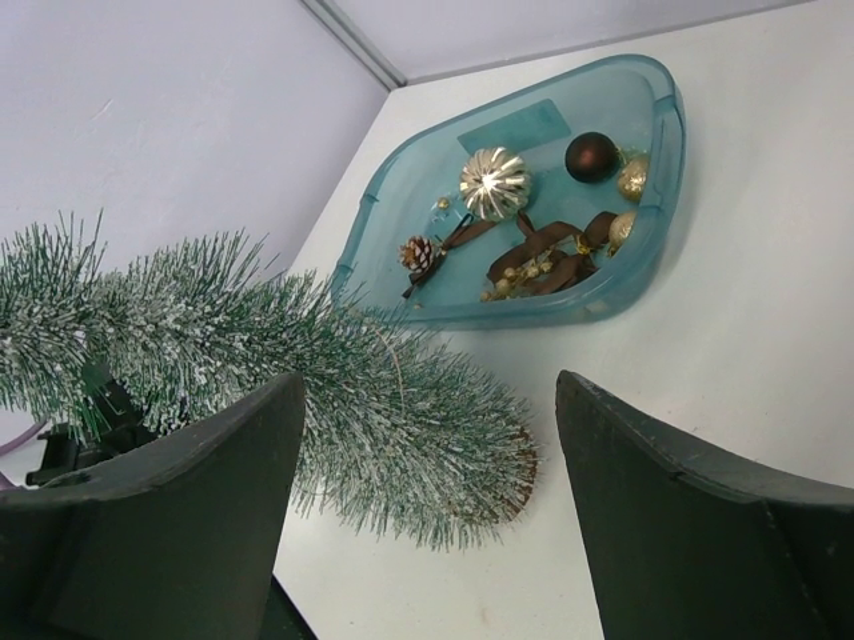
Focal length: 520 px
If this image loads line by line from the bottom up, which of the gold ribbed ornament at (x=494, y=180) or the tree at (x=335, y=387) appears on screen first?
the tree
If a wiper moved rightward across the whole photo, which would it pass later, the gold ribbed ornament at (x=494, y=180) or the tree at (x=335, y=387)?
the gold ribbed ornament
Suppose the tree at (x=335, y=387) is moved to where the brown ball at (x=590, y=156) now sits. Which way does it go in the image, left or right?
right
If the robot visits the small pine cone at (x=420, y=255) first and then the brown ball at (x=590, y=156), which way does it travel between them, left or right?
right
In a depth map from this camera where larger values mean farther, would the tree at (x=335, y=387) have a larger value than the small pine cone at (x=420, y=255)?
no
